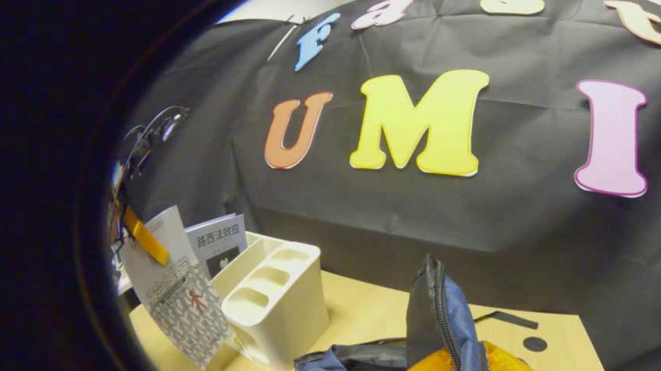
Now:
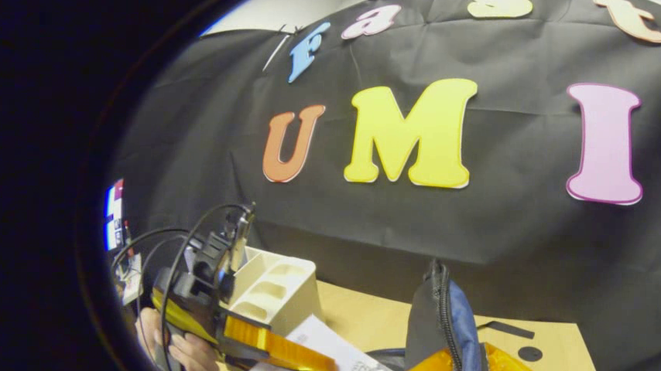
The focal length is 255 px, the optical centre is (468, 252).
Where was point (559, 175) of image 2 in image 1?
[566, 166]
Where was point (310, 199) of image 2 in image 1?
[313, 186]
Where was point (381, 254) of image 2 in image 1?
[385, 242]
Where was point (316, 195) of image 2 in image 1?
[320, 182]
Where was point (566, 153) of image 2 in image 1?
[574, 145]
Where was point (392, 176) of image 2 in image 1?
[400, 163]
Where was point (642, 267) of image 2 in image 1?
[645, 260]
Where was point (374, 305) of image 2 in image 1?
[375, 295]
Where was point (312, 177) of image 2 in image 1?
[316, 163]
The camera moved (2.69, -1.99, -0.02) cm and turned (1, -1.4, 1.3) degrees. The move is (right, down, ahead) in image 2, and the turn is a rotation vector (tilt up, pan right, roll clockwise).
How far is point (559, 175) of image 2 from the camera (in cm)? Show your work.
Same point in image 1: (566, 166)
Lens distortion: too large to triangulate
Depth by eye ≈ 46.0 cm
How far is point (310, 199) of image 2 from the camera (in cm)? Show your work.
Same point in image 1: (313, 186)
Lens distortion: too large to triangulate
Depth by eye ≈ 64.6 cm
